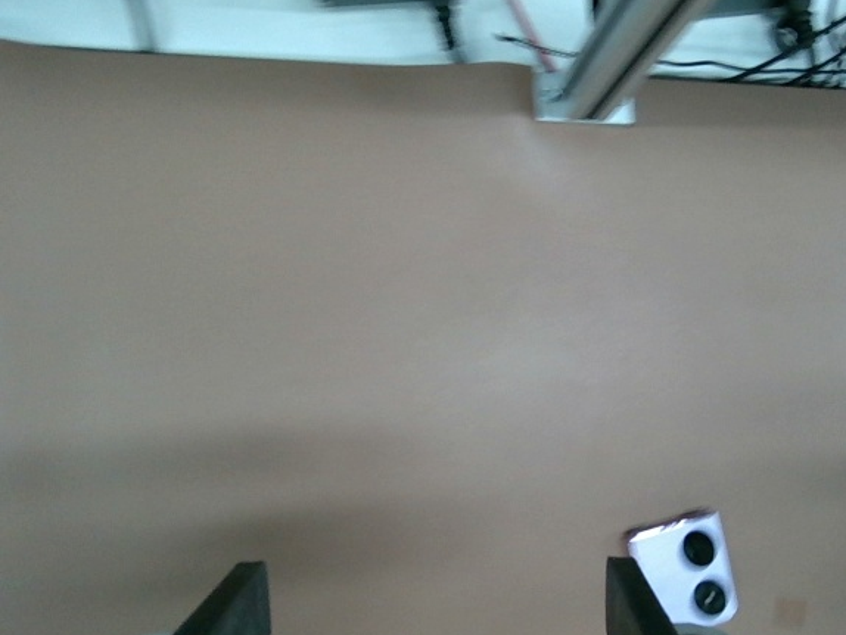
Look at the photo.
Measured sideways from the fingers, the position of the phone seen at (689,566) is 17.8cm right.
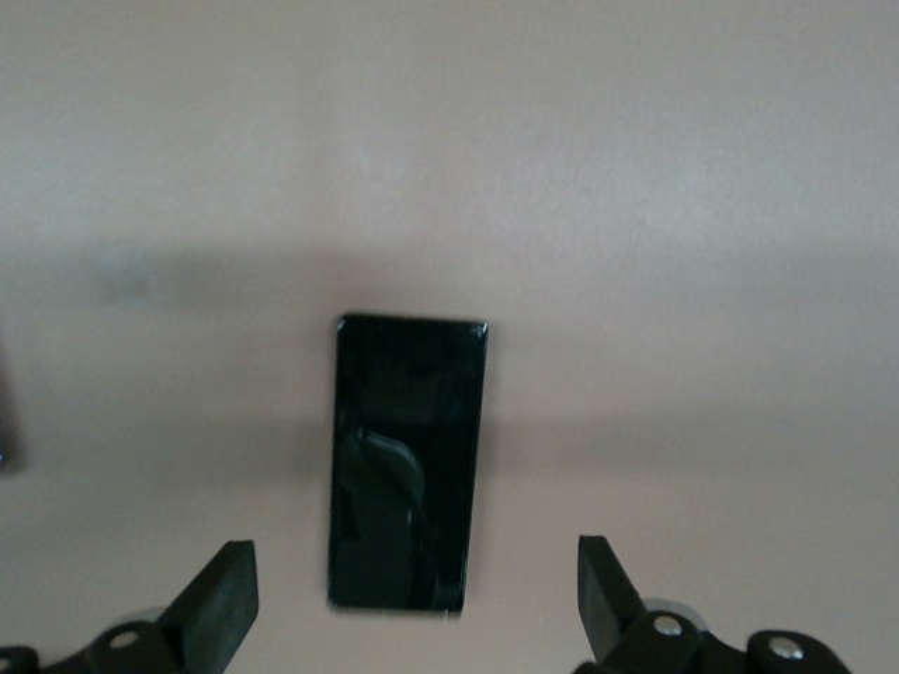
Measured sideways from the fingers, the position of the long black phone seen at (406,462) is 1.3cm left.
